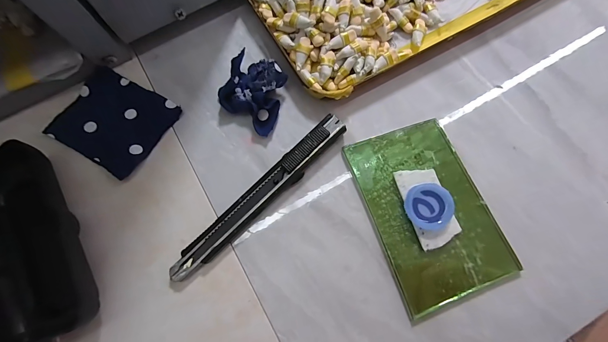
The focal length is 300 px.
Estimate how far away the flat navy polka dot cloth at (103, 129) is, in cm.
19.6
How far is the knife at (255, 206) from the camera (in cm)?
18.0
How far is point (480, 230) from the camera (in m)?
0.172
